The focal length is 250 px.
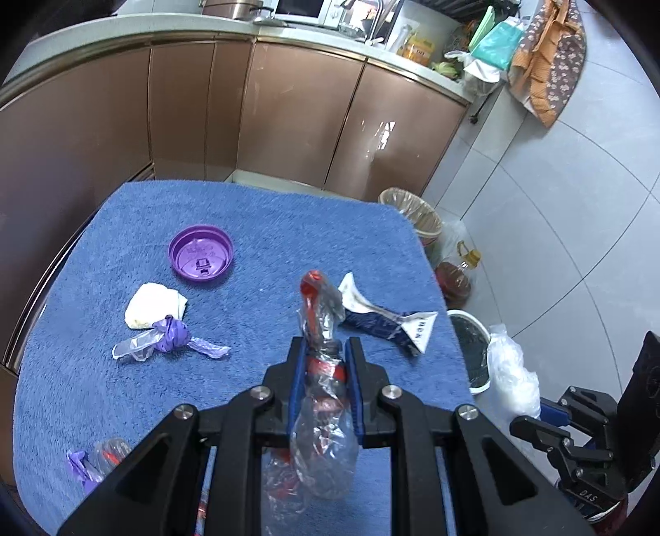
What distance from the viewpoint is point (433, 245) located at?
103.6 centimetres

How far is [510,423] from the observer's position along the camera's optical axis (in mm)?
114

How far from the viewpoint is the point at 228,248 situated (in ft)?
0.997

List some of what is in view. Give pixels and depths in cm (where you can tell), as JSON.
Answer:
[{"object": "blue towel", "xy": [248, 215], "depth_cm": 37.0}, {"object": "purple knotted wrapper", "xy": [171, 336], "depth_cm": 20.2}, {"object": "white wad", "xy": [155, 305], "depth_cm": 23.0}, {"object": "beige bin", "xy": [413, 215]}, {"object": "purple lid", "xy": [201, 254], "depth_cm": 29.7}, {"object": "oil bottle", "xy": [458, 272], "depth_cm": 79.4}]

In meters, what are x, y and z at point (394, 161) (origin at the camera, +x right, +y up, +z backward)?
(0.300, 0.519, -1.017)

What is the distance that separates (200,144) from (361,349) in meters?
0.874

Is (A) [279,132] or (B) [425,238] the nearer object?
(B) [425,238]

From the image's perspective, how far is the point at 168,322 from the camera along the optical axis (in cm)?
20.6

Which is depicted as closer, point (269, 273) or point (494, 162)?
point (269, 273)

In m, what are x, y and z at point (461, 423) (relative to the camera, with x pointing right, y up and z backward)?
(0.041, -0.044, -0.060)

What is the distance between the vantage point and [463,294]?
78.4 centimetres

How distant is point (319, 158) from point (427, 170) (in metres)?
0.497

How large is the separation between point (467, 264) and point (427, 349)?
55.7 cm

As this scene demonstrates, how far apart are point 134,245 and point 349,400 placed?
35.0cm

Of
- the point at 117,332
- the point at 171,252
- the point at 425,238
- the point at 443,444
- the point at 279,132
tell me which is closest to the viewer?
the point at 443,444

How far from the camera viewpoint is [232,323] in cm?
26.1

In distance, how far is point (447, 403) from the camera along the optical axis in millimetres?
261

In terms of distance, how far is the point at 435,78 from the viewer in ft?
2.226
